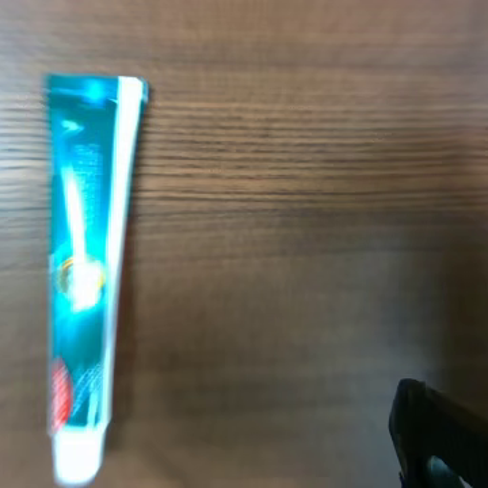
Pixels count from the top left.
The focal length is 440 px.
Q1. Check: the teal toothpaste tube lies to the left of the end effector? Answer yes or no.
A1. Yes.

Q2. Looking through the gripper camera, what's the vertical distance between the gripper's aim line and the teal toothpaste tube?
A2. Up: 5.0 cm.

